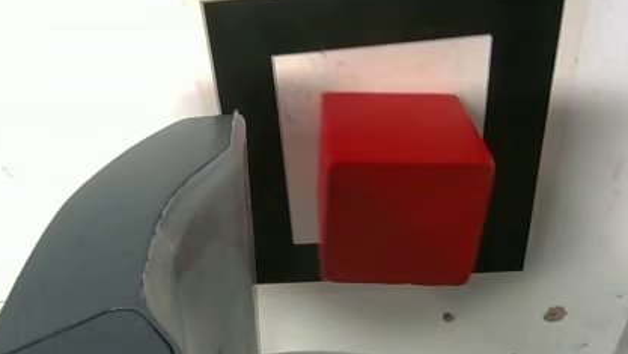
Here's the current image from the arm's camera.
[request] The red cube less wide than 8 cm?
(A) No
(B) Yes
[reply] (B)
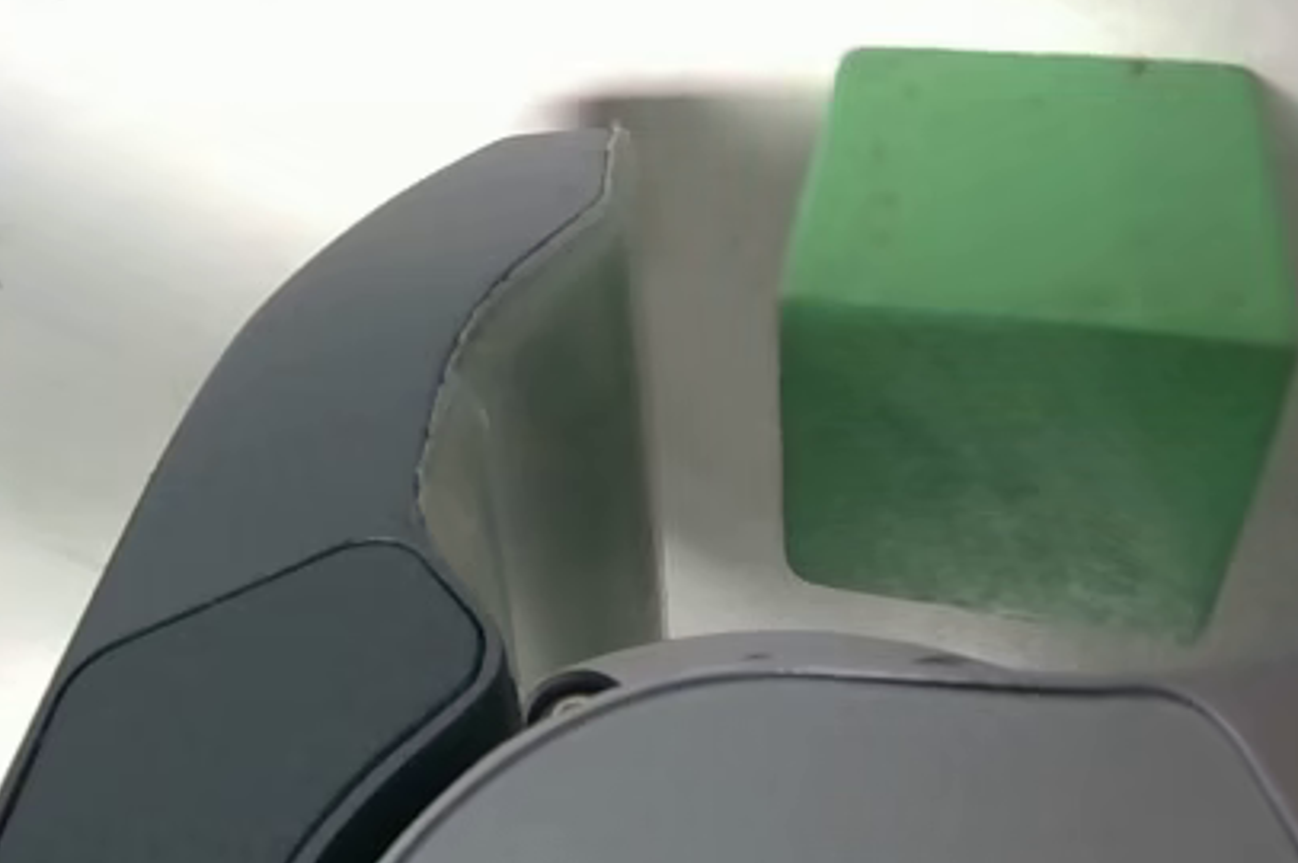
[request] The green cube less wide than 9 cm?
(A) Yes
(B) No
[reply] (A)
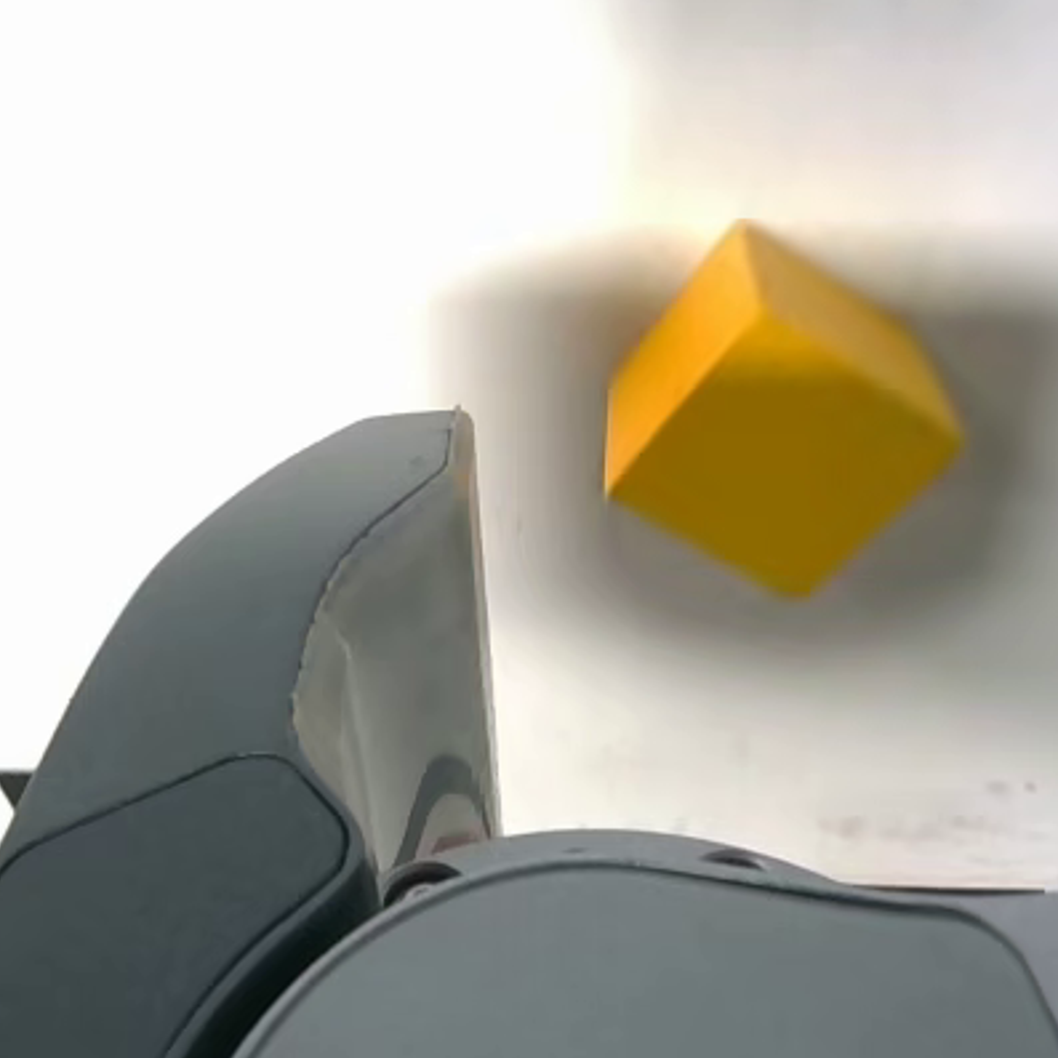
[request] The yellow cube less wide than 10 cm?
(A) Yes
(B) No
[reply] (A)
